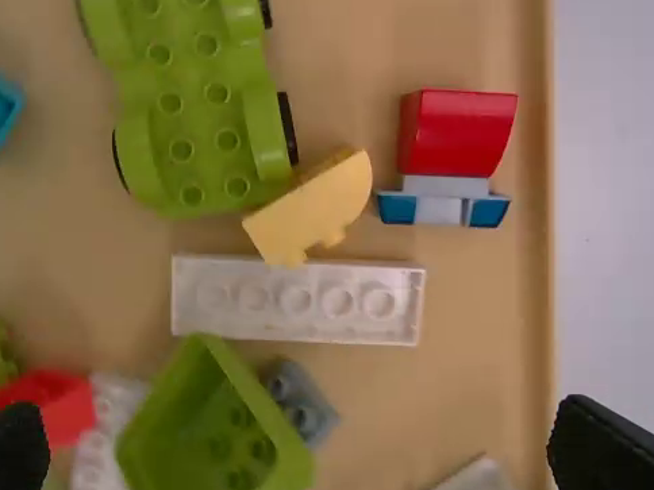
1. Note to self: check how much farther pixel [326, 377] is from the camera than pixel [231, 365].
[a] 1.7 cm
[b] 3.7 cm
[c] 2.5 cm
b
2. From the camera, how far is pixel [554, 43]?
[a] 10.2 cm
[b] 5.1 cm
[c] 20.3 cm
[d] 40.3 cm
c
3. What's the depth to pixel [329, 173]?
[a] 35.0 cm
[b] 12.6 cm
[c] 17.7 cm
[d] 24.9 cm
c
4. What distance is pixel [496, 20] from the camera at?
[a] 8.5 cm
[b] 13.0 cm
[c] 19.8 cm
c
